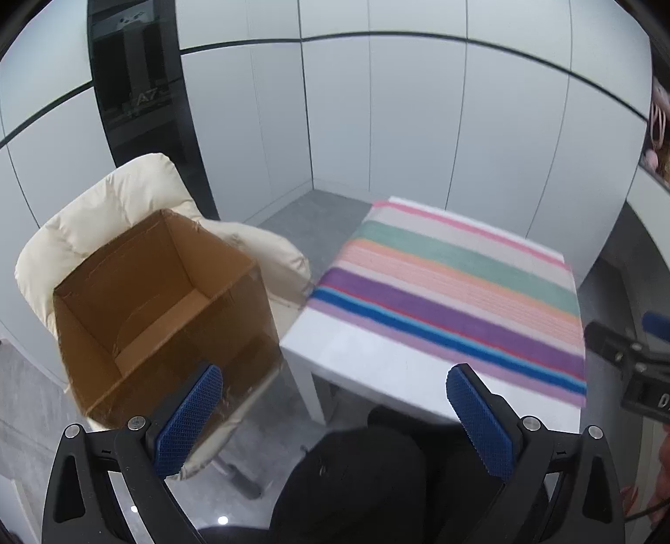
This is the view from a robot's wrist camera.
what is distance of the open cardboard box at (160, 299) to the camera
Approximately 20 inches
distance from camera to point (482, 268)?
Approximately 21 inches
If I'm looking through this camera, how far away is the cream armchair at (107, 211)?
Approximately 18 inches
